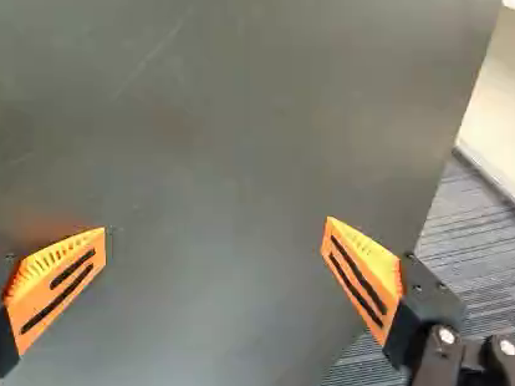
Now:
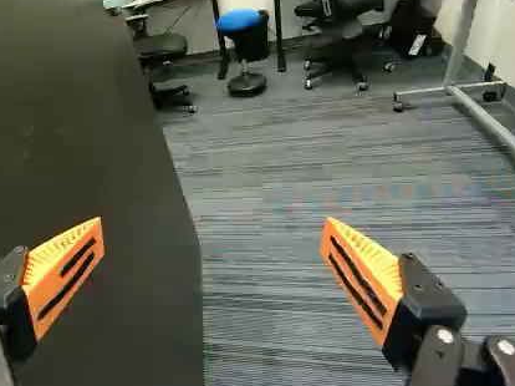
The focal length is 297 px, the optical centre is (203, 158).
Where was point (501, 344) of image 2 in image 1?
on the gripper
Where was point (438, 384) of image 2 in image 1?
on the gripper
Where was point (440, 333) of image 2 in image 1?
on the gripper
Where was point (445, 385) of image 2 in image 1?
on the gripper
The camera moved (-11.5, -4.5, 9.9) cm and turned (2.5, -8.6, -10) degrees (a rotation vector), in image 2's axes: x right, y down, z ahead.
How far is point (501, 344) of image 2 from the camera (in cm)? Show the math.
In image 1: it moves with the camera, so can't triangulate
Depth ≈ 9.8 cm
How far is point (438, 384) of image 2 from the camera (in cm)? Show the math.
In image 1: it moves with the camera, so can't triangulate
Depth ≈ 8.6 cm
